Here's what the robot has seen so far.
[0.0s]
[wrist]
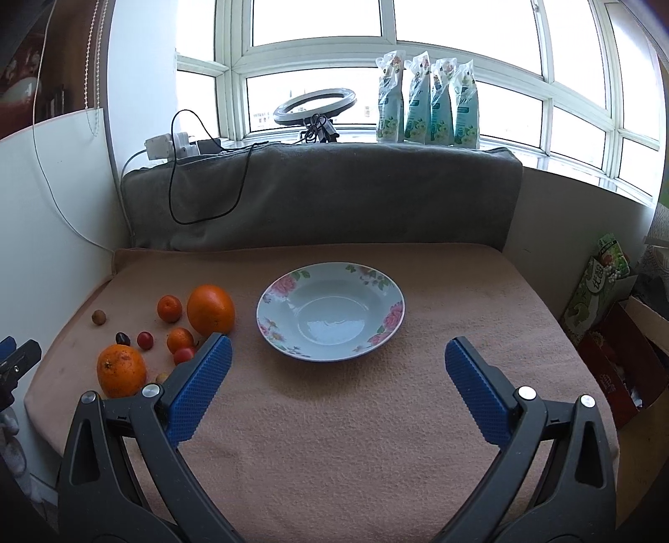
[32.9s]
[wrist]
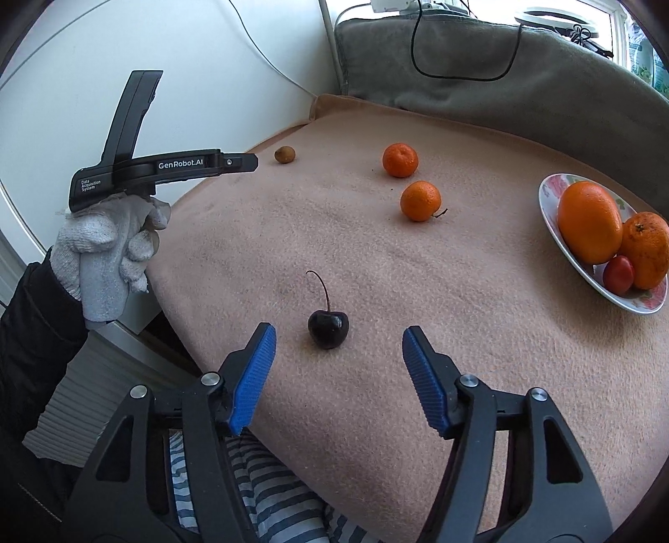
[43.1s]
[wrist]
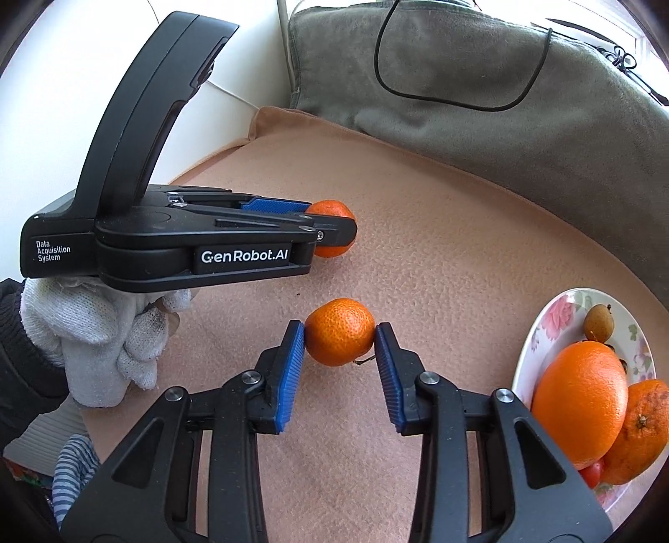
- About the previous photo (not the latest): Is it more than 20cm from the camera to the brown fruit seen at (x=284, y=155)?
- Yes
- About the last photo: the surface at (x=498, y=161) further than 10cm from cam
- Yes
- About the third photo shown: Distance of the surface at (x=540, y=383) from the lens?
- 10.1cm
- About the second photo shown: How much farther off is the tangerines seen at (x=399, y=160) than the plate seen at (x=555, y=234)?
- 11.4cm
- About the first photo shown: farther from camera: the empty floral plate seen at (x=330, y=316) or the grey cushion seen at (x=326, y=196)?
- The grey cushion
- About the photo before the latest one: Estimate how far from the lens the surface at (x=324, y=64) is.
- 40.8cm
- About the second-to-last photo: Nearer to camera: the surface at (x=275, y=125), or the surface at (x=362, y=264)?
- The surface at (x=362, y=264)
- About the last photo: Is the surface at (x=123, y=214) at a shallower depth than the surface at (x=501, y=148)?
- Yes
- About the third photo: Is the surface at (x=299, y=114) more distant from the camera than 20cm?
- Yes
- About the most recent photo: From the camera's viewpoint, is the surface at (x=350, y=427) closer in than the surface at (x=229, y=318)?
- Yes
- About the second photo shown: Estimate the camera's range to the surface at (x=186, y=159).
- 15.4cm
